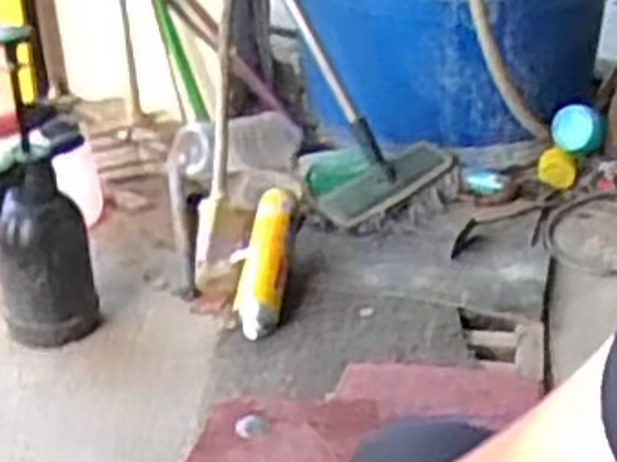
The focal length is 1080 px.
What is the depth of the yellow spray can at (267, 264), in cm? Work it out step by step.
Edge pixels: (280, 187), (250, 340)
Real span ≈ 23.5 cm
Span in pixels = √((280 - 250)² + (340 - 187)²) = 156 px
Depth = focal length × real span / span in pixels = 1080 × 23.5 / 156 = 162.7 cm
